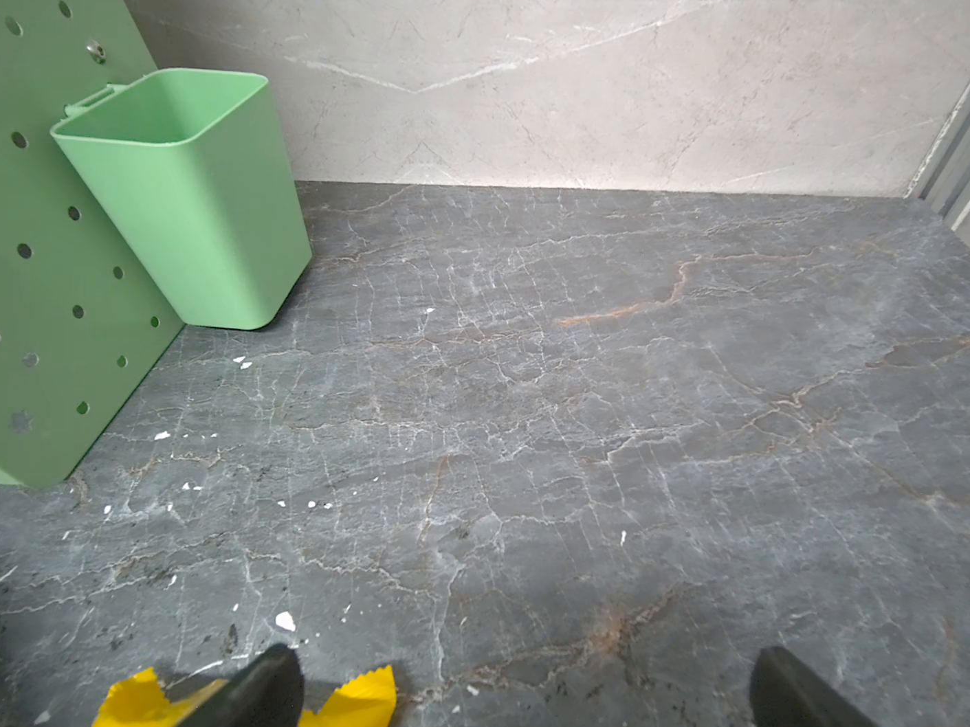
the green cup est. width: 9 cm
